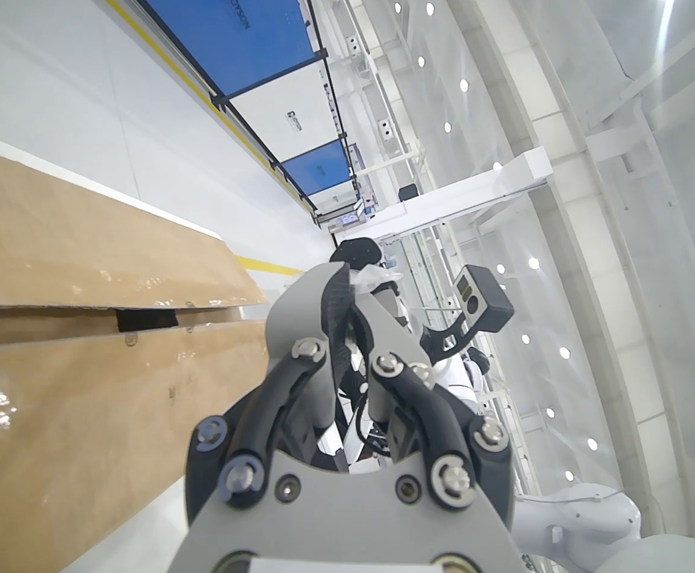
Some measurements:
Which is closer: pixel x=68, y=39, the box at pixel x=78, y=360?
It looks like the box at pixel x=78, y=360 is nearer.

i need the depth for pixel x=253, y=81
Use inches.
About 97.9 inches from the camera.

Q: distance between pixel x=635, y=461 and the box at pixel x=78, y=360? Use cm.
732.4 centimeters

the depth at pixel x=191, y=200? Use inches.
69.3 inches, roughly.

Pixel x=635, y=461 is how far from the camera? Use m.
4.433 meters.

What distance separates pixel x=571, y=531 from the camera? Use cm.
Around 39.7 centimeters.

